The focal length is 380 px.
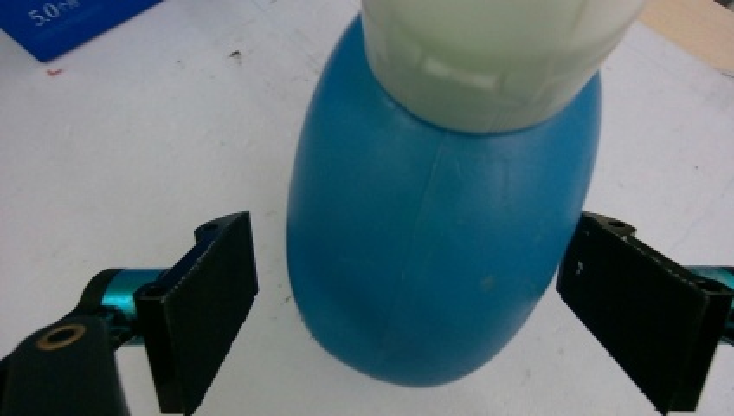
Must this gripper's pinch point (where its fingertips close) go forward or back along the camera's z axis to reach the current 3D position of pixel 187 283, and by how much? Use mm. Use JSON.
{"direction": "back", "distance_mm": 42}

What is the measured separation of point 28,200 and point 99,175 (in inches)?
1.79

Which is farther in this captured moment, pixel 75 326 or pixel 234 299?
pixel 234 299

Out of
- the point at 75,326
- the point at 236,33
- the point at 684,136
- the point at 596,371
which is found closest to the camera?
the point at 75,326

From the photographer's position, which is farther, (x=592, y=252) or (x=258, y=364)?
(x=258, y=364)

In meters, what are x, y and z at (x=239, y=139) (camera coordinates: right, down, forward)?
(-0.085, -0.046, 0.252)

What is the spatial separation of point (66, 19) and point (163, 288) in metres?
0.307

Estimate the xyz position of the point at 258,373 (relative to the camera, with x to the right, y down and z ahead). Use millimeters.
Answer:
(-57, 88, 200)

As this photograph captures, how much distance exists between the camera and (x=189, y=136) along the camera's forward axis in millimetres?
255

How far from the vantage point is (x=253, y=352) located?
0.204 metres

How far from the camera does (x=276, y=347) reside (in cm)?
20.4

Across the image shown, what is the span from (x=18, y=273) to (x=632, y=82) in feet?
1.361

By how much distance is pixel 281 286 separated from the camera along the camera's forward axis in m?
0.216

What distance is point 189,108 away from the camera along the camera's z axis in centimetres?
26.3

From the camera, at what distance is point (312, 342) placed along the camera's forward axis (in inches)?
8.06

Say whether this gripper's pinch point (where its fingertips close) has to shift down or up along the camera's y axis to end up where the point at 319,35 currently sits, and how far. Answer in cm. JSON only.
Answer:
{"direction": "up", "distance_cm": 13.6}

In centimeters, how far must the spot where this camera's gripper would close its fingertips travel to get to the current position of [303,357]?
12.4

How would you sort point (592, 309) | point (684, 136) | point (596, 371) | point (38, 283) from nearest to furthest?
point (592, 309) < point (596, 371) < point (38, 283) < point (684, 136)

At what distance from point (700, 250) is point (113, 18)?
1.409 ft

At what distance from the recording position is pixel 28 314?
0.705 ft

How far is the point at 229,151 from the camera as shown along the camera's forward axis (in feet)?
0.817

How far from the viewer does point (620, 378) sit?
0.194m

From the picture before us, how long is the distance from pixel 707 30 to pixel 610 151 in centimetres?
16.6

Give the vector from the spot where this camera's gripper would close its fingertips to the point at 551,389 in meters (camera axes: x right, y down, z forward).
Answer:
(0.087, 0.087, 0.081)

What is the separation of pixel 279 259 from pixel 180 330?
0.155 meters

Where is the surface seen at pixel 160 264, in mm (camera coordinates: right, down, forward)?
(-123, 34, 223)

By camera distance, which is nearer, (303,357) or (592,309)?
(592,309)
